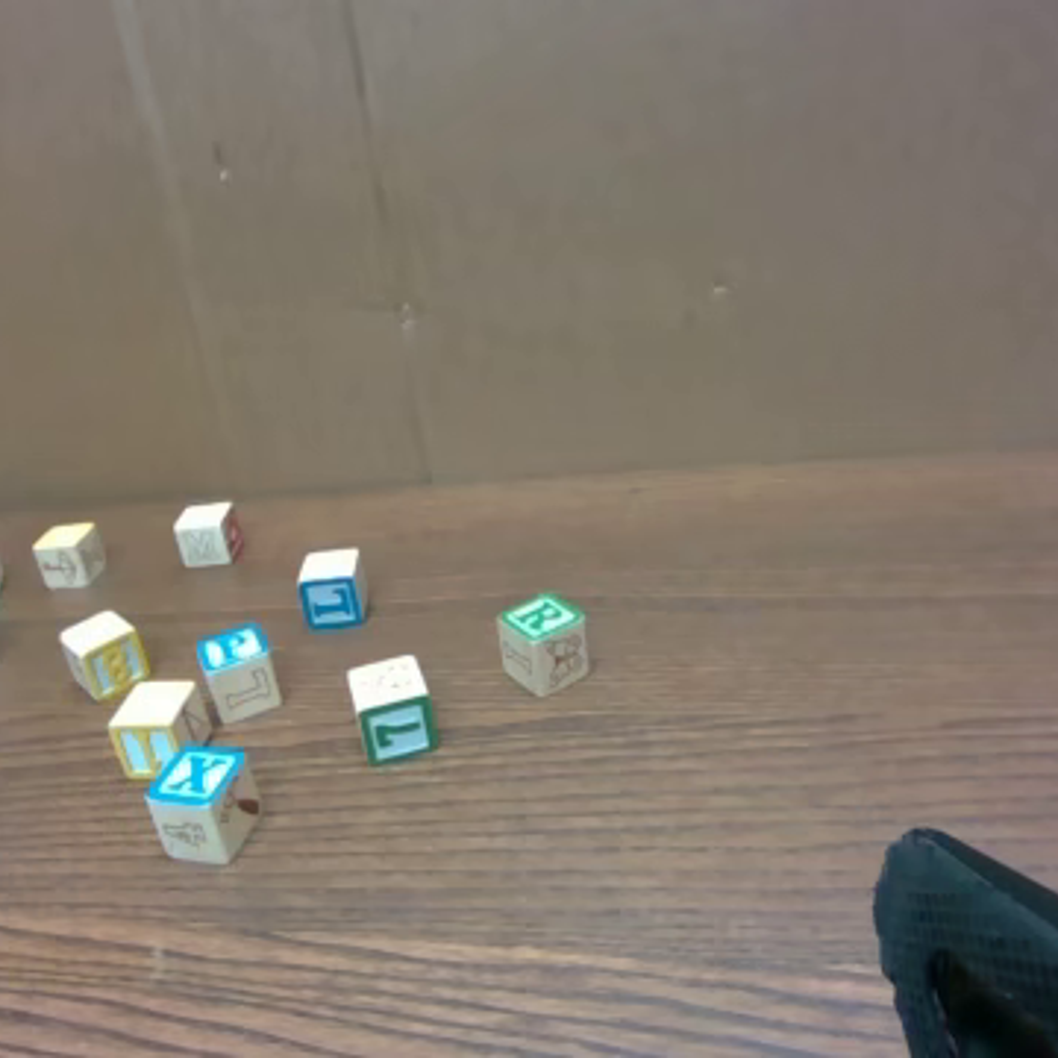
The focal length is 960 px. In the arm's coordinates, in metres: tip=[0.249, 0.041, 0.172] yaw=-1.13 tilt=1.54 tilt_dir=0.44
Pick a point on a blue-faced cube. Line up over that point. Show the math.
Blue-faced cube: at (207, 803)
Where the gripper would land: below the picture
Gap right in the picture ~ -0.105 m
Gap up in the picture ~ 0.195 m
Picture right, in the arm's axes = (cos(yaw), sin(yaw)) = (cos(-1.13), sin(-1.13)) = (0.427, -0.904)
Picture up, in the arm's axes = (-sin(yaw), cos(yaw)) = (0.904, 0.427)
Move = gap right * picture right + gap up * picture up = -0.105 * (0.427, -0.904) + 0.195 * (0.904, 0.427) = (0.131, 0.178) m
New position = tip + move = (0.249, 0.041) + (0.131, 0.178) = (0.380, 0.219) m
Length of the move = sqrt(0.131**2 + 0.178**2) = 0.221 m
Lined up before moving (within 0.02 m)? 0.221 >= 0.02, so no
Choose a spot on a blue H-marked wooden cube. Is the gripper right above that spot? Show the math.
Blue H-marked wooden cube: at (330, 583)
Where the gripper would land: below the picture
Gap right in the picture ~ -0.074 m
Gap up in the picture ~ 0.353 m
Picture right, in the arm's axes = (cos(yaw), sin(yaw)) = (cos(-1.13), sin(-1.13)) = (0.427, -0.904)
Picture up, in the arm's axes = (-sin(yaw), cos(yaw)) = (0.904, 0.427)
Move = gap right * picture right + gap up * picture up = -0.074 * (0.427, -0.904) + 0.353 * (0.904, 0.427) = (0.288, 0.218) m
New position = tip + move = (0.249, 0.041) + (0.288, 0.218) = (0.537, 0.259) m
Length of the move = sqrt(0.288**2 + 0.218**2) = 0.361 m
Lined up (within 0.02 m)? 0.361 >= 0.02, so no
